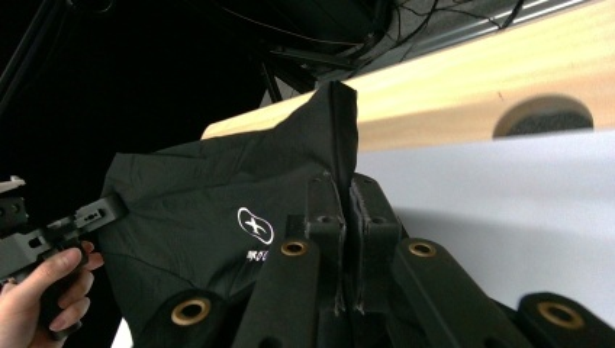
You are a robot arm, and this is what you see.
point (x=312, y=284) observed depth (mm)	60
direct distance point (x=47, y=80)–point (x=506, y=254) (mm)	1085
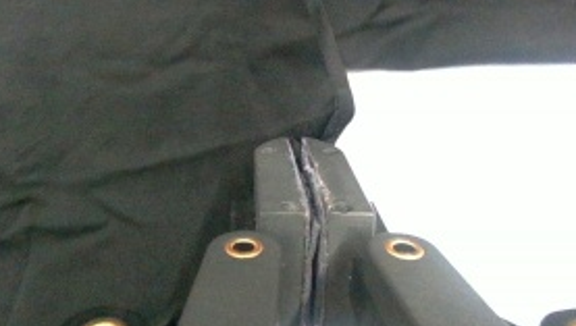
the white table @ (x=545, y=189) observed depth (mm)	123
direct distance the trousers @ (x=129, y=86)–point (x=242, y=61) (mm)	30
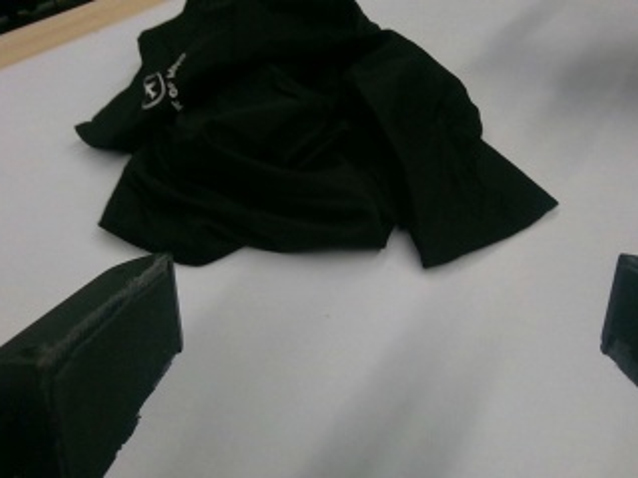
the small white logo @ (x=158, y=90) observed depth (mm)	250
direct distance the small white logo @ (x=158, y=90)–the garment @ (x=312, y=140) (mm)	93
